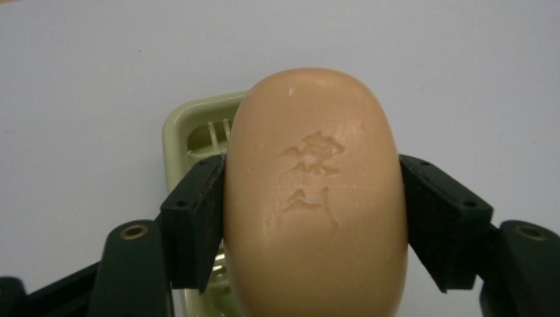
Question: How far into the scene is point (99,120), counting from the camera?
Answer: 188mm

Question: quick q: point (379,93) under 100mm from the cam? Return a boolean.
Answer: false

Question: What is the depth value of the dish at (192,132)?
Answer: 163mm

